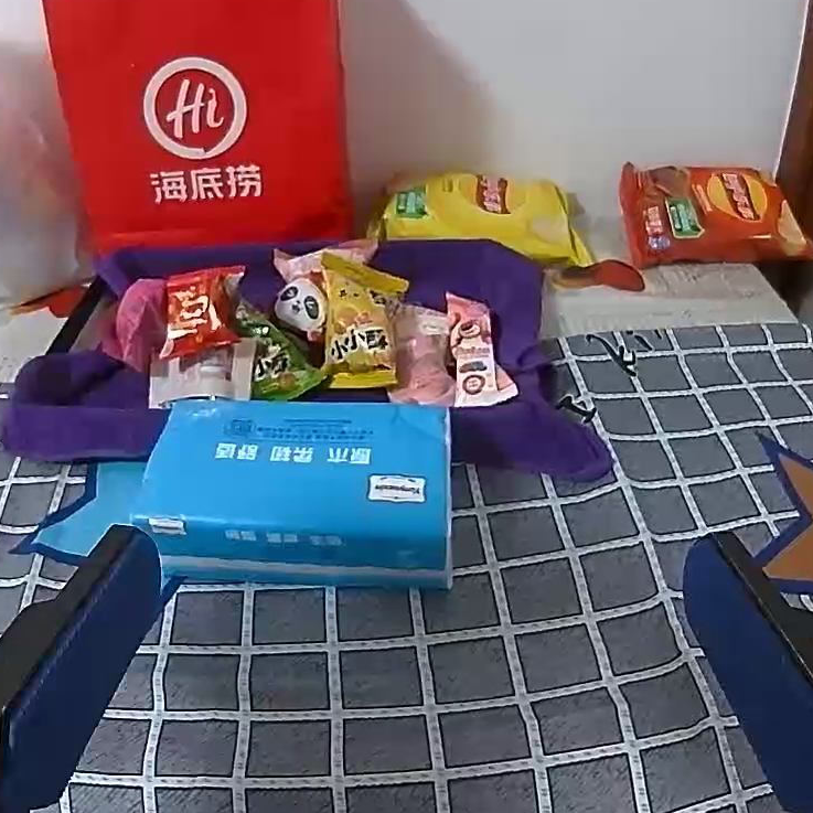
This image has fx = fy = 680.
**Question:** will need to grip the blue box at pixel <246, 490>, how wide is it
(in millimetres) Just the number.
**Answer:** 93

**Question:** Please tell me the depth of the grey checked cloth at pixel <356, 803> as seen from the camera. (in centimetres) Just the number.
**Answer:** 23.6

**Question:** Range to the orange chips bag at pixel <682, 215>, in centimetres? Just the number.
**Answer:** 59.1

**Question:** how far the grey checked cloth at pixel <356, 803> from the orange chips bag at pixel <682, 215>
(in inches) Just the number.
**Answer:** 21.4

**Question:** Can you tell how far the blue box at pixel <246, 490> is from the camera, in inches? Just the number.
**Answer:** 12.3

